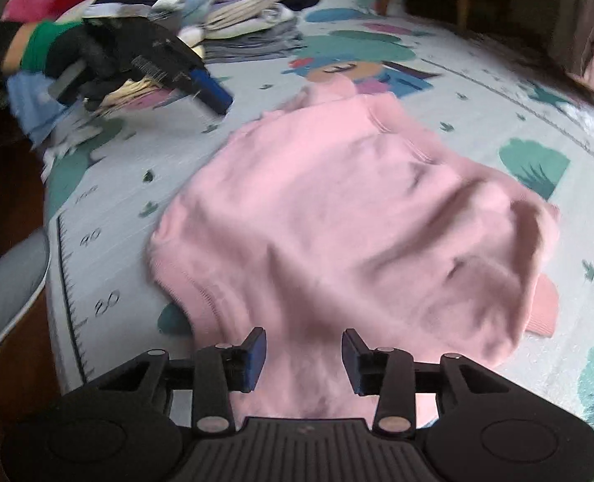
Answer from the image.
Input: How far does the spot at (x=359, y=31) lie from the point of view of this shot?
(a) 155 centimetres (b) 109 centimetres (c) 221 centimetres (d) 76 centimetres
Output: (d)
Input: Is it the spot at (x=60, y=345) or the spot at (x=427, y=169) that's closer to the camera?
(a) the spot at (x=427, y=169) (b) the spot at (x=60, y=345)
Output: (b)
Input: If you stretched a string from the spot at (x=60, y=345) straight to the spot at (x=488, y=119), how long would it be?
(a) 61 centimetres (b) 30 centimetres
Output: (a)
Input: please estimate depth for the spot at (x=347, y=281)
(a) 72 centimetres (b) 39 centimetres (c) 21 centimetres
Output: (c)
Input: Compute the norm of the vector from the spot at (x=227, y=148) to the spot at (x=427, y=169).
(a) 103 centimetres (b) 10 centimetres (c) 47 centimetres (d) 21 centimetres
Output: (d)
